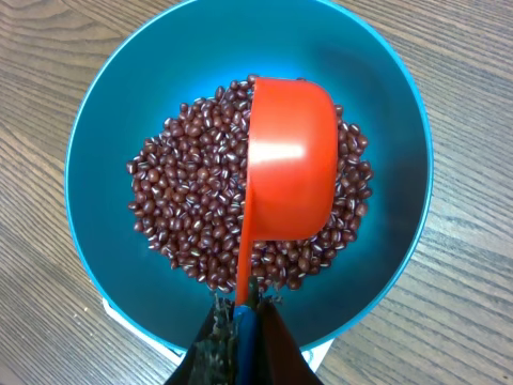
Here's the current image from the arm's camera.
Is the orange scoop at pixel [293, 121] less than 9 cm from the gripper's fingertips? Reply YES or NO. YES
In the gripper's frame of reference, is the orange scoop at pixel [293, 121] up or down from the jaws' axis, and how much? Up 45 mm
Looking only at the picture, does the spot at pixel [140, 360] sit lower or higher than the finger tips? Lower
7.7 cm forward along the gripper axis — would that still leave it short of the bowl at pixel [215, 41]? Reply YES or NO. YES
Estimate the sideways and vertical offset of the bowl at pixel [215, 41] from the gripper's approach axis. Left 22 mm; up 67 mm
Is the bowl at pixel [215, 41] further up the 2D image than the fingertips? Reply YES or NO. YES
